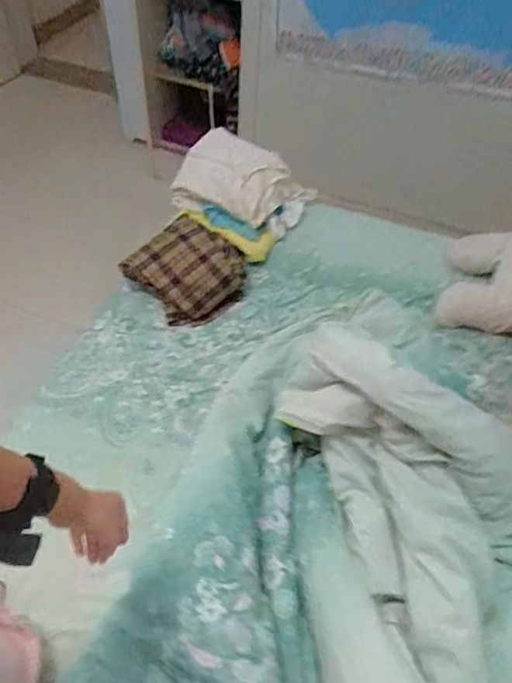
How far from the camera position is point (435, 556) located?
0.789 m

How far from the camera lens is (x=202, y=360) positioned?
1127 mm

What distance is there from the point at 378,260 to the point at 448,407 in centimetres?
61.5

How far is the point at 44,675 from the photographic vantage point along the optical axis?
0.770 m

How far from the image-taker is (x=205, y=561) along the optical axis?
30.33 inches

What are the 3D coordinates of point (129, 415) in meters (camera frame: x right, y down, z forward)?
(-0.252, 0.147, 1.032)

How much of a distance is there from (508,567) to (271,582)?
0.379m

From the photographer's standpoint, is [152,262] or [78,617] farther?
[152,262]

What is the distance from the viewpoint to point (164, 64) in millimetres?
2362

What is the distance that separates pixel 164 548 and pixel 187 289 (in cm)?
59.0

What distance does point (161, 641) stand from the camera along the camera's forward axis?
700mm

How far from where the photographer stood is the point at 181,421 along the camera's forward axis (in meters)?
1.020

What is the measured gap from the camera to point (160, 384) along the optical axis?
1077 mm

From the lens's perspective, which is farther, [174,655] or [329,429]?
[329,429]

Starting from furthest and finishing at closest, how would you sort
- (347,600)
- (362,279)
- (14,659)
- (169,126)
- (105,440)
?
(169,126) → (362,279) → (105,440) → (347,600) → (14,659)

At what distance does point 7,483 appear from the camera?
46.0 cm

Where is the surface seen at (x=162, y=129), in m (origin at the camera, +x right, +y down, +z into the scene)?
(-0.448, -1.016, 2.484)

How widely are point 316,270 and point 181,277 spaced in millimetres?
359

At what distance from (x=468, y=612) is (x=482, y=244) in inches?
34.24

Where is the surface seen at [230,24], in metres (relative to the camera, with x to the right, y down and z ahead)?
(-0.113, -1.374, 2.248)

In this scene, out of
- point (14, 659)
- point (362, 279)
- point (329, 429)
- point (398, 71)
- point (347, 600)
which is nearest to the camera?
point (14, 659)

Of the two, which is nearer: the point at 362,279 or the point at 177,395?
the point at 177,395

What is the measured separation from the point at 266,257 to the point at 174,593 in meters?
0.832
